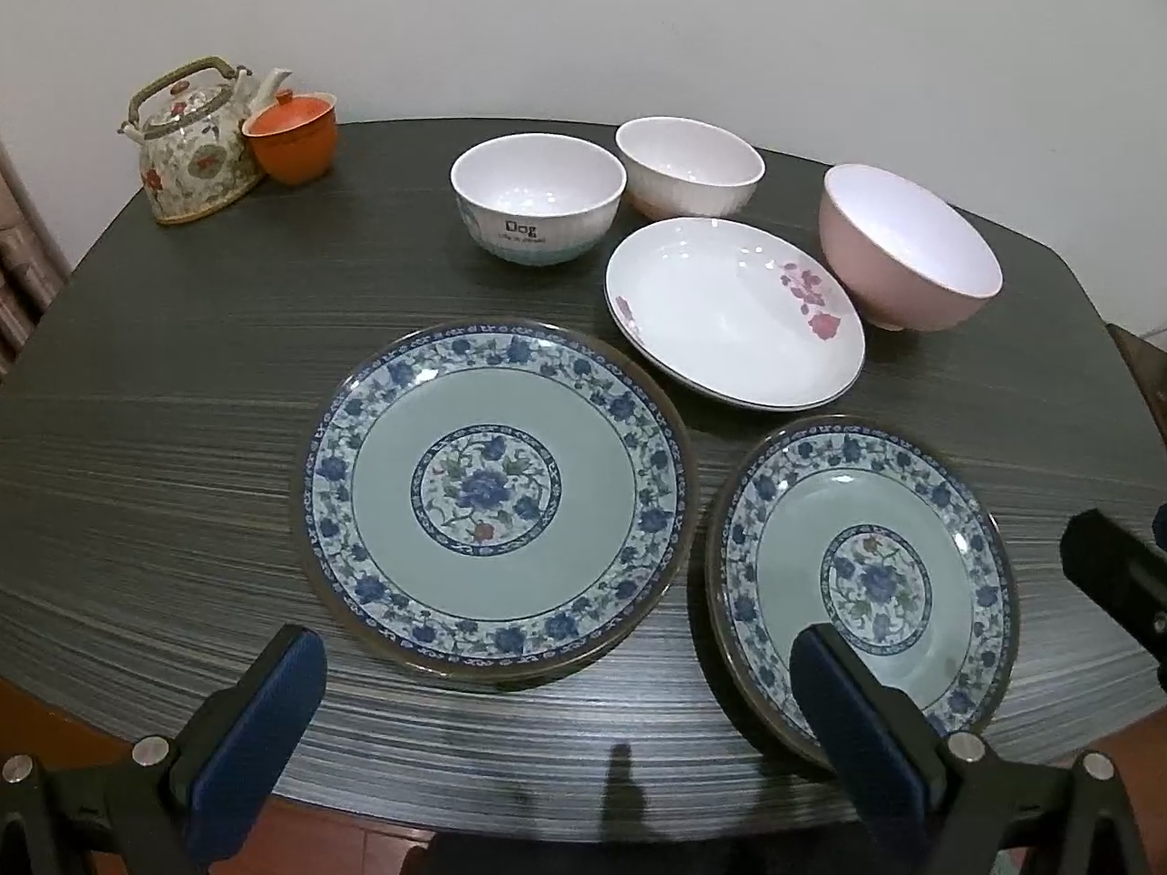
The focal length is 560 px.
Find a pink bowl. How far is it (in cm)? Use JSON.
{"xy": [871, 214], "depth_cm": 36.1}
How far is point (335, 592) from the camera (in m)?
0.224
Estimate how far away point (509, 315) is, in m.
0.341
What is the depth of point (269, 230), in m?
0.385
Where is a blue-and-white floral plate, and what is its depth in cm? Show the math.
Pixel: (499, 509)
Edges: (301, 513), (694, 489)
Apparent size = sqrt((694 - 301)**2 + (513 - 489)**2) = 394 px
True size ~ 18.8 cm
Distance = focal length * true size / apparent size = 560 * 18.8 / 394 = 26.7 cm
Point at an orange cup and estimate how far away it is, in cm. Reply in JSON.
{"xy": [292, 136], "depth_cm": 36.3}
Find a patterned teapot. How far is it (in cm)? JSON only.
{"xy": [197, 160], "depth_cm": 35.4}
